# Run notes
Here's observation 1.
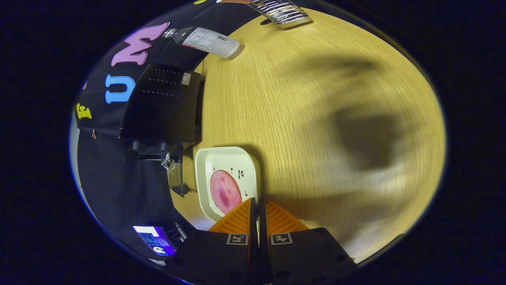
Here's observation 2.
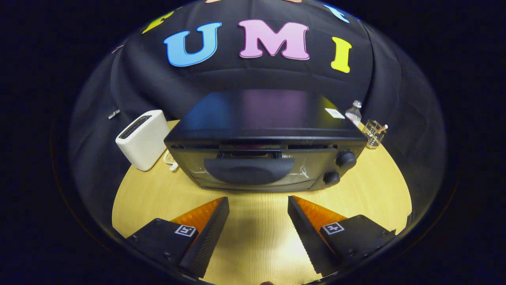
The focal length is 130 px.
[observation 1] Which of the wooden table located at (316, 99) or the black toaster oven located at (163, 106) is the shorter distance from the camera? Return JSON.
{"value": "wooden table"}

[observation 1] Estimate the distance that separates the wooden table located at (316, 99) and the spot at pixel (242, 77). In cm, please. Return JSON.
{"value_cm": 13.8}

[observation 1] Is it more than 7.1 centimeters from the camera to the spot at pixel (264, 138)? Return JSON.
{"value": true}

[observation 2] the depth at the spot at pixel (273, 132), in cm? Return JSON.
{"value_cm": 15.6}

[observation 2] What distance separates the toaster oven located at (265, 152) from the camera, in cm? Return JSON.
{"value_cm": 16.3}

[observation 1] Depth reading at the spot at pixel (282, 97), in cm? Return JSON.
{"value_cm": 13.3}

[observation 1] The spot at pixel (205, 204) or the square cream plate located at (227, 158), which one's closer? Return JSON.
{"value": "square cream plate located at (227, 158)"}

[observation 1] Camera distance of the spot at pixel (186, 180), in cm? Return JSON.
{"value_cm": 37.1}

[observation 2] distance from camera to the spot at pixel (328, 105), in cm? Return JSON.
{"value_cm": 22.6}

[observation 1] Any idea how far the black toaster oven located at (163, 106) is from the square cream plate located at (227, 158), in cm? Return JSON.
{"value_cm": 19.0}

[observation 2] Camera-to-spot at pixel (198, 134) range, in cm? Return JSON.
{"value_cm": 16.0}

